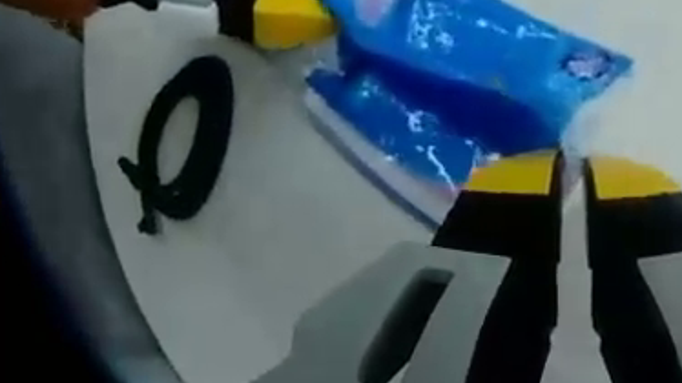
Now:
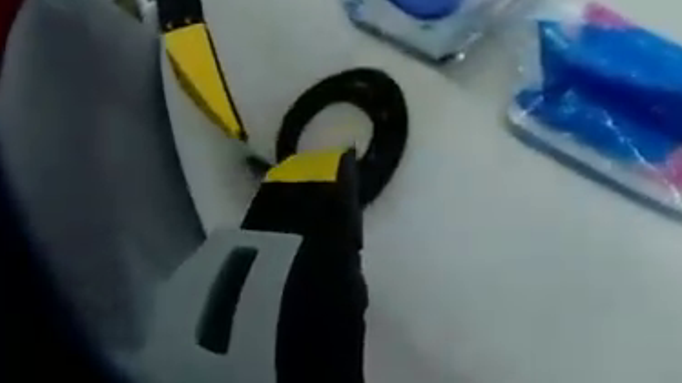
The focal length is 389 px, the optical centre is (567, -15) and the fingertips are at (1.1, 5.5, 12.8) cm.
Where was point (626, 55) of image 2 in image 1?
[438, 32]
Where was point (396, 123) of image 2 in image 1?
[217, 115]
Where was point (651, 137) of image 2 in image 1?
[460, 143]
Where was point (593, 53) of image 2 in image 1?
[397, 29]
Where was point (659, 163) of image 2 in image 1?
[461, 179]
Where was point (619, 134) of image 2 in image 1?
[417, 137]
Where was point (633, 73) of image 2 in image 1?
[439, 59]
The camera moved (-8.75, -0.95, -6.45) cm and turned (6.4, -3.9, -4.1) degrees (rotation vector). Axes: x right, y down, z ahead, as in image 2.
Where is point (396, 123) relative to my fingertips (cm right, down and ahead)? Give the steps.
In image 1: (217, 115)
Lens distortion: too large to triangulate
Depth ≈ 21.4 cm
Right of the camera ≈ -10.6 cm
Down from the camera ≈ 8.5 cm
Offset = (right, down, depth) − fingertips = (-10.6, 8.5, 21.4) − (1.1, 5.5, 12.8) = (-11.7, 3.0, 8.6) cm
If I closed now, would that point be between the fingertips? no
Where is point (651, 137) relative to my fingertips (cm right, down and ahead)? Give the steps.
In image 1: (460, 143)
Lens distortion: too large to triangulate
Depth ≈ 20.3 cm
Right of the camera ≈ 4.7 cm
Down from the camera ≈ 8.5 cm
Offset = (right, down, depth) − fingertips = (4.7, 8.5, 20.3) − (1.1, 5.5, 12.8) = (3.6, 3.0, 7.5) cm
If I closed now, would that point be between the fingertips? no
